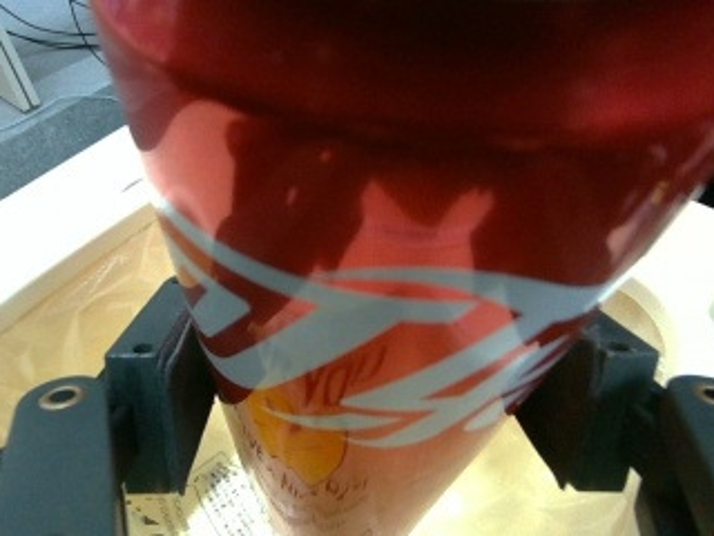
Query: camera to the surface at 112,115 distance pls
Result: The surface at 112,115 sits about 144.0 centimeters away.
Query: What's the camera depth reading for the surface at 65,514?
Result: Roughly 4.6 centimeters from the viewpoint.
Query: depth of the surface at 699,443
Result: 6.0 centimeters from the camera.
Query: How far from the camera would you say the surface at 427,360 is?
Result: Somewhere near 5.5 centimeters.
Query: Say whether the surface at 76,360 is located less than 6.8 centimeters from the camera that shot this. True or false?
Result: False.
Query: Looking at this photo, is the surface at 172,338 farther from the camera than the surface at 420,347? True or false?
Result: True.
Query: Please give distance of the surface at 112,115 from the surface at 76,360.
Result: Somewhere around 154.2 centimeters.
